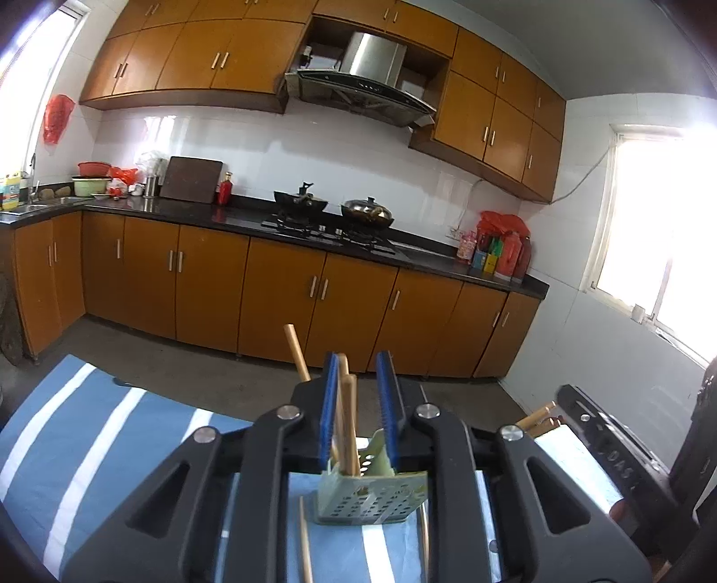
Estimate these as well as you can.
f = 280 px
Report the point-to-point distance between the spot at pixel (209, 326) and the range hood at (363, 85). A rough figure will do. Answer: Around 1.5 metres.
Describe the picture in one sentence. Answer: A gripper reaches toward a pale green perforated holder with wooden utensils on a blue and white striped cloth, in a kitchen with brown cabinets, a dark countertop and pans on a stove.
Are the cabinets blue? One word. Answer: No
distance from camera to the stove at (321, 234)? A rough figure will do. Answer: Around 1.3 metres.
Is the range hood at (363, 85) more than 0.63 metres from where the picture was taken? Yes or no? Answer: Yes.
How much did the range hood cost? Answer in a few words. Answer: Can't tell from the photo.
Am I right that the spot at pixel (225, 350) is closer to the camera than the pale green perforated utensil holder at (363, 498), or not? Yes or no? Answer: No.
